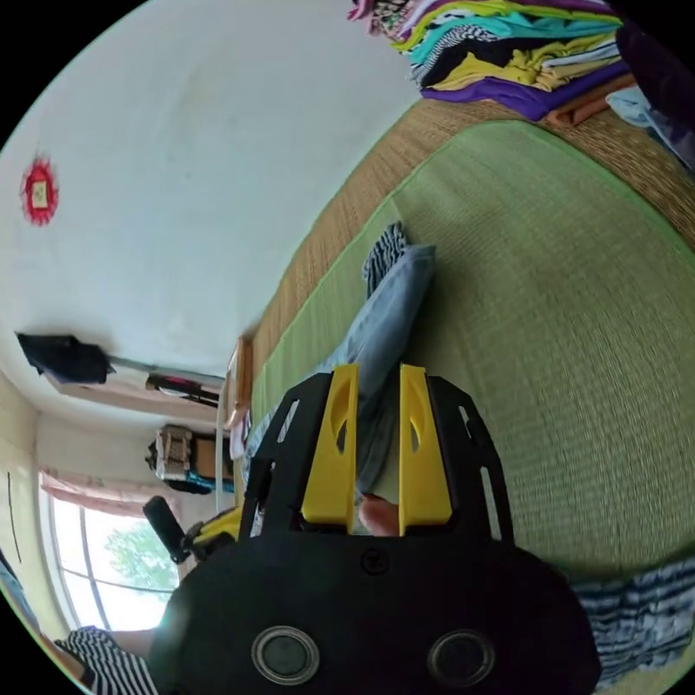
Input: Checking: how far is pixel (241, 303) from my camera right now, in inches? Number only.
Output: 40.5
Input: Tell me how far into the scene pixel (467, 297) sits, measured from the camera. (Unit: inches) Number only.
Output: 9.8
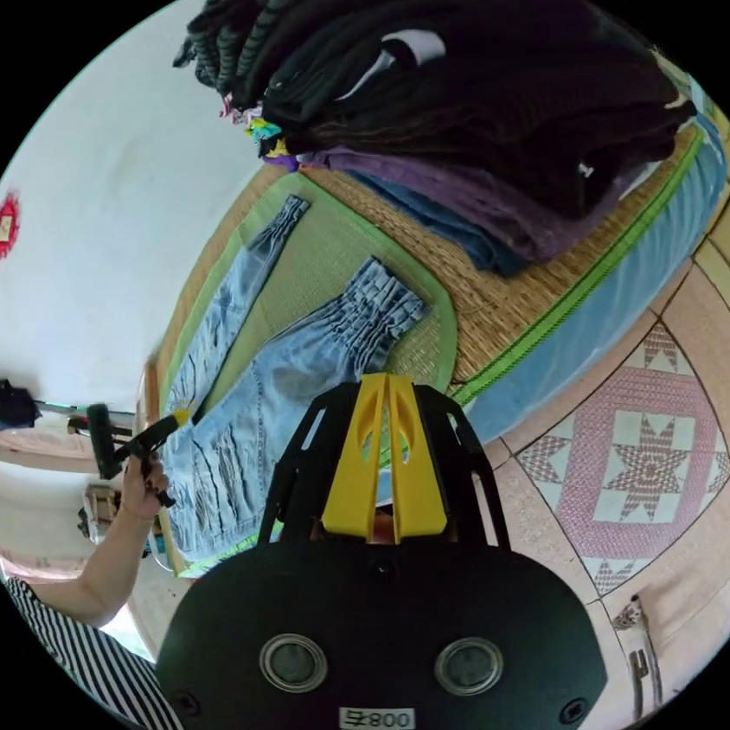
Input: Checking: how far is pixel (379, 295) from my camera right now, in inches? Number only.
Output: 12.0
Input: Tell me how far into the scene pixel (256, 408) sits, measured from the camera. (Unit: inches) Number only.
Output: 16.9
